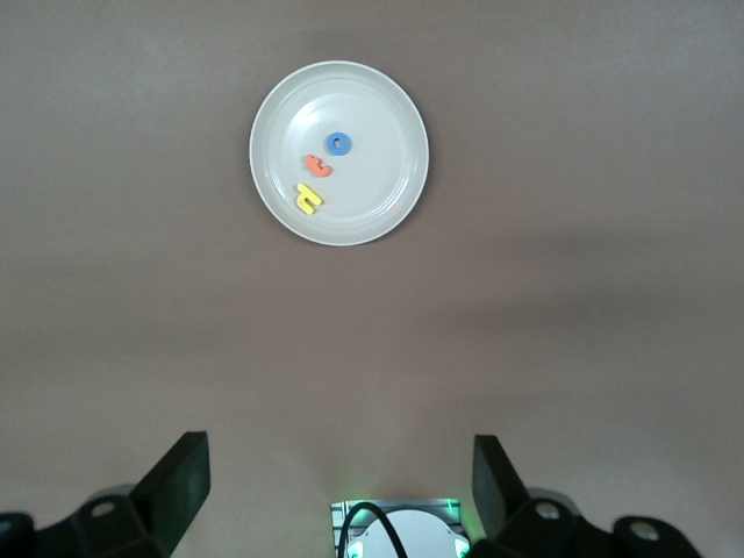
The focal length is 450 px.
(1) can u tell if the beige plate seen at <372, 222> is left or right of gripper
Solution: Right, as far as I can tell.
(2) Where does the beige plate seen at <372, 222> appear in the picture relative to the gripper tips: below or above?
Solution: The beige plate seen at <372, 222> appears above the gripper tips in the picture.
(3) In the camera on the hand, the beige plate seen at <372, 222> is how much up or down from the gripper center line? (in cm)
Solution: Target offset 9 cm up.
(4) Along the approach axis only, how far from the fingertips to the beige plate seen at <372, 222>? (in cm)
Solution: 38 cm more.
